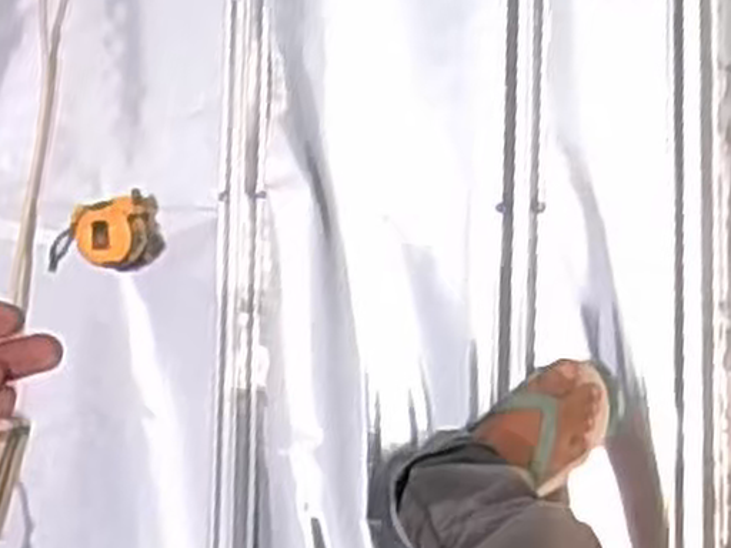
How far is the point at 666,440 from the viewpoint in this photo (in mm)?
1196

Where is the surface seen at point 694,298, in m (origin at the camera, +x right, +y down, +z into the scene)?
(0.344, 0.026, 1.164)

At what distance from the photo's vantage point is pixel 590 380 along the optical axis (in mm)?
1170

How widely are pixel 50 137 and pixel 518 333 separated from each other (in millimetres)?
628

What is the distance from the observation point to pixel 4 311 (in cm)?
49.6

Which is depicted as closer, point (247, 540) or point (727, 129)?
point (727, 129)

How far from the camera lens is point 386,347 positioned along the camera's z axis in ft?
4.09

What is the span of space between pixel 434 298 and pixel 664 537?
0.36m

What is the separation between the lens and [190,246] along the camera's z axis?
137.4 centimetres

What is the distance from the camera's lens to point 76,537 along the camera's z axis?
138.6 cm

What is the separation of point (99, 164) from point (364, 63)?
1.142ft

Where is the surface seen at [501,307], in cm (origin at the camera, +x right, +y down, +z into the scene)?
(14.9, 3.7, 122.3)

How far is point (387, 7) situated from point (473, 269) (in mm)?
327

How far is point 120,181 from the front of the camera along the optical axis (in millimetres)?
1375

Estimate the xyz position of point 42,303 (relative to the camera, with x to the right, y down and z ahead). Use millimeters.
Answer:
(-396, 36, 1390)

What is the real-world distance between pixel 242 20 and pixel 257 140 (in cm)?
14.4

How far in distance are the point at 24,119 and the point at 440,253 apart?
555 mm

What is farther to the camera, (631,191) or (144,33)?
(144,33)

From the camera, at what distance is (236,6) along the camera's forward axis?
1324mm

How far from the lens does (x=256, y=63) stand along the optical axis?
1.32 meters

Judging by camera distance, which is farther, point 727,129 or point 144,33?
point 144,33
